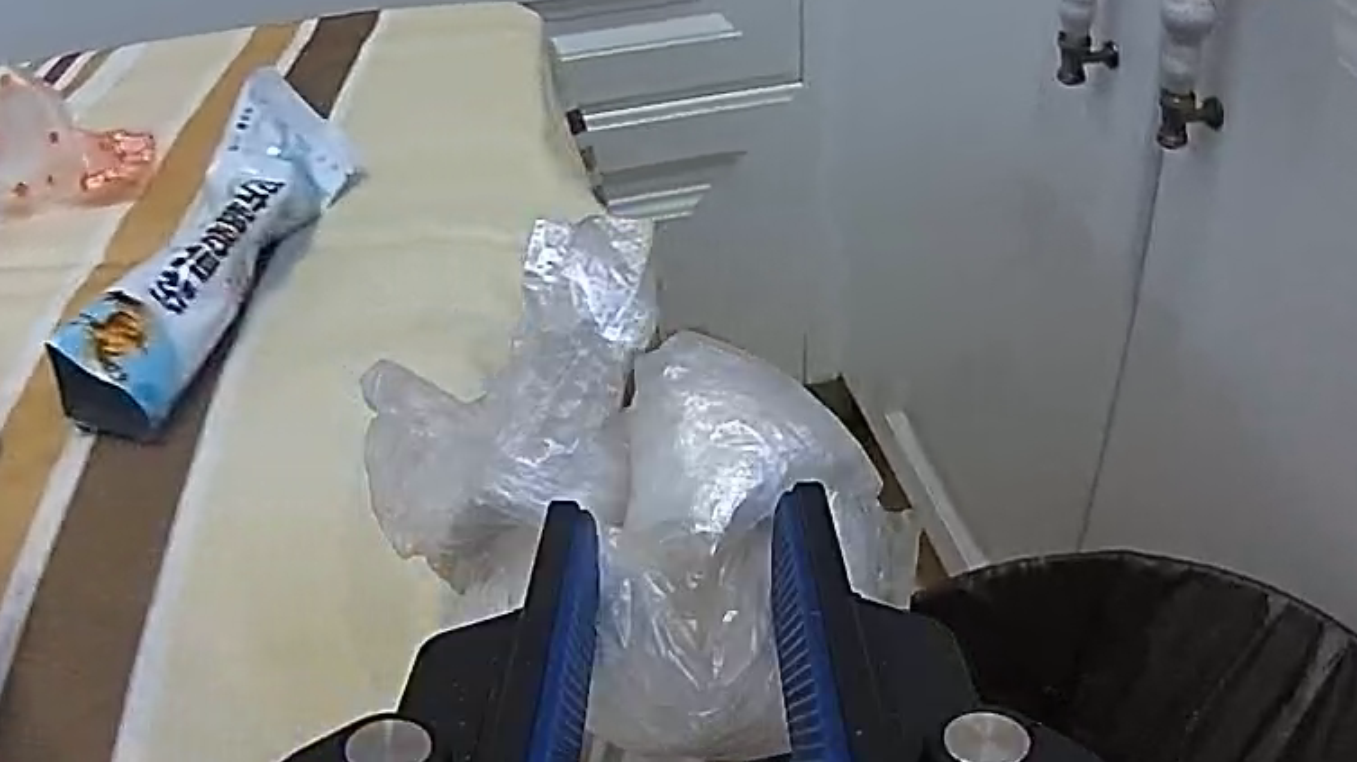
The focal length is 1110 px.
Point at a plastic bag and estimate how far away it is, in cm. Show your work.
Position in the image: (721, 429)
Edge pixels: (723, 759), (790, 379)
Span in pixels = √((790 − 723)² + (759 − 379)²) = 386 px
Physical span ≈ 4.8 cm
Depth = focal length × physical span ÷ span in pixels = 1110 × 4.8 ÷ 386 = 13.8 cm
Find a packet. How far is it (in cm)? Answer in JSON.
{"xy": [130, 355], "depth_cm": 22.9}
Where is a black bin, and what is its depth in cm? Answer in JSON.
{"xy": [1202, 681], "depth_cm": 38.6}
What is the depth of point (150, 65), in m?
0.45
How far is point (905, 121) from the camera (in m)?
0.76
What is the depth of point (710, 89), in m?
0.85
